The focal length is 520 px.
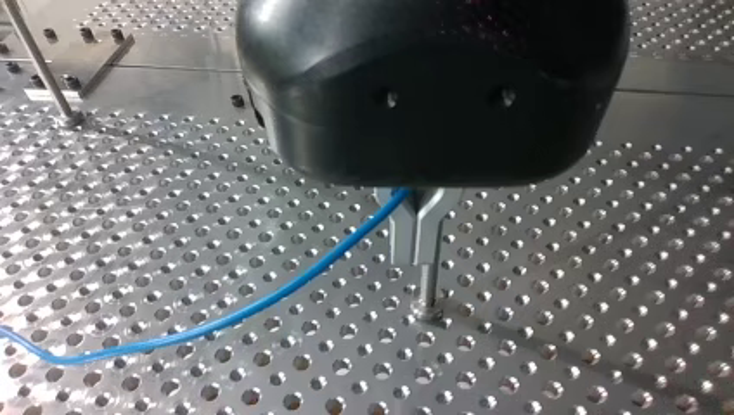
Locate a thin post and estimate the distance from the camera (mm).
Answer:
(424, 291), 266 mm

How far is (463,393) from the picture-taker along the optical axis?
0.248m

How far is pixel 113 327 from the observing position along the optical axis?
27.8 cm

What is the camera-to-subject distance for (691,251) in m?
0.302

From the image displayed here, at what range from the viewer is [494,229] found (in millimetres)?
319

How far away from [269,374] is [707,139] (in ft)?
1.099

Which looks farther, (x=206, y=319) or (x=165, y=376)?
(x=206, y=319)

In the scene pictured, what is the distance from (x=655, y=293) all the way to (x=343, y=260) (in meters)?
0.171

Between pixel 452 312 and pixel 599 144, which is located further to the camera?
pixel 599 144

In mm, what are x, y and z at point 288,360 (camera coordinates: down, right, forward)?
(70, -41, 262)

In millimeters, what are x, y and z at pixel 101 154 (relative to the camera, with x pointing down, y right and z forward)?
(-46, -193, 378)

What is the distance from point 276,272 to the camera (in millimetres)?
300

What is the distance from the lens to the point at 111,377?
0.848 ft

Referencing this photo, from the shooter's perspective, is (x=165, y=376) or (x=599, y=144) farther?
(x=599, y=144)

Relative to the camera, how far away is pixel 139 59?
466mm

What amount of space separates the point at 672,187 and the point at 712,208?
0.026 meters

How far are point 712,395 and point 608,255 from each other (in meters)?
0.087

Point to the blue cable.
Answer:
(260,305)

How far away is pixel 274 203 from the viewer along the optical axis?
0.339 m
